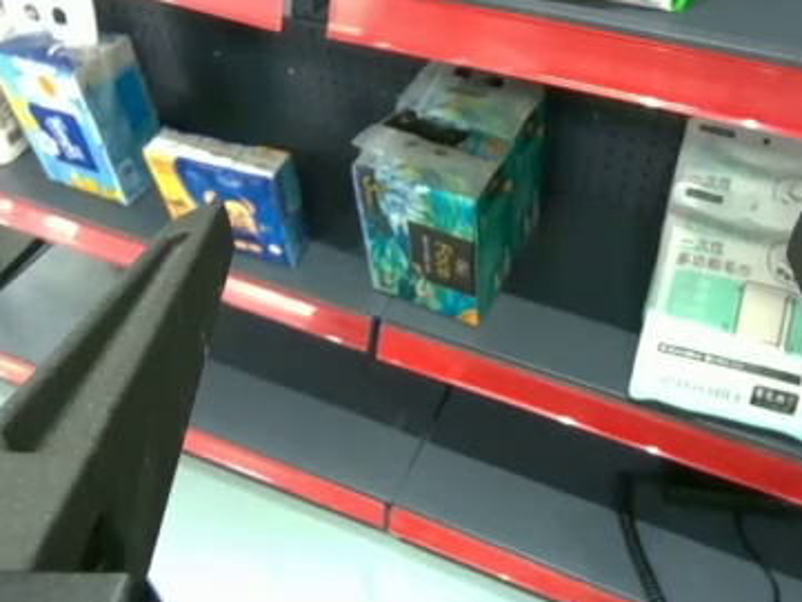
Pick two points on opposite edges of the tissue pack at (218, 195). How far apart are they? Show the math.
True size: about 18.6 cm
Edges: (159, 184), (301, 211)
Size in pixels = sqrt((301 - 159)^2 + (211 - 184)^2) = 145 px
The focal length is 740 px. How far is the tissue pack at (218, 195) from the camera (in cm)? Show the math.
Depth = focal length * true size / size in pixels = 740 * 18.6 / 145 = 94.9 cm
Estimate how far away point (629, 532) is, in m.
1.034
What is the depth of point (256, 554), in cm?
131.2
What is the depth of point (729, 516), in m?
1.065
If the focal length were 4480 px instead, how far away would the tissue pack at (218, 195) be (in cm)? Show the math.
Depth = focal length * true size / size in pixels = 4480 * 18.6 / 145 = 574.7 cm
